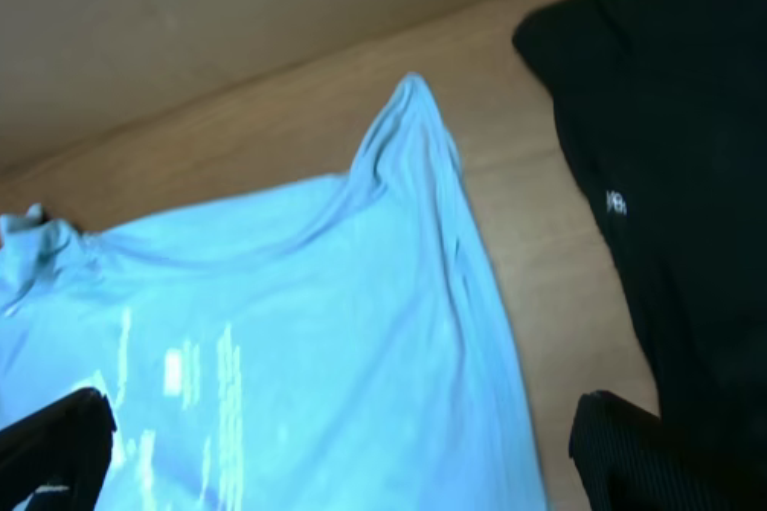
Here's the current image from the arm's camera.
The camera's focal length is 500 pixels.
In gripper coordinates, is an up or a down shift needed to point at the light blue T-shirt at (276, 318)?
Down
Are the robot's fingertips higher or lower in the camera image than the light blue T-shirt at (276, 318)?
Lower
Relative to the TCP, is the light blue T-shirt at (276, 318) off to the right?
No
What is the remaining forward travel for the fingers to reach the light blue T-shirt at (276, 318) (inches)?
Approximately 13.3 inches
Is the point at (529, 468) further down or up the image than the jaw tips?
Down
